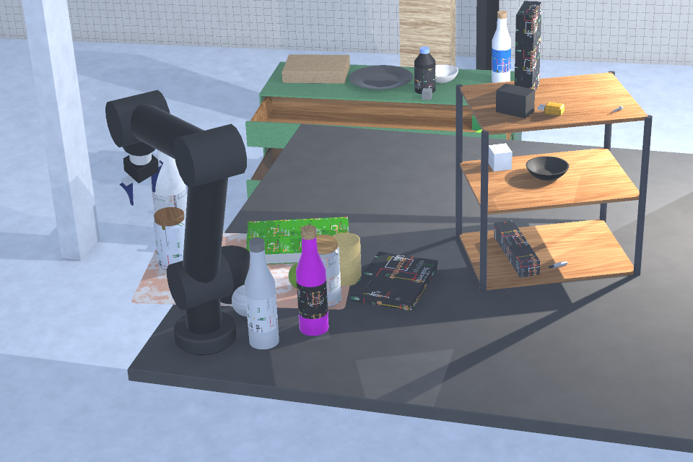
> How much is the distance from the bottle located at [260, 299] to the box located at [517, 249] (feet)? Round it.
approximately 2 feet
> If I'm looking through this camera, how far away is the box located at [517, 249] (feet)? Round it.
approximately 10 feet
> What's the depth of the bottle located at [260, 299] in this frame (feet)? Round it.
approximately 9 feet
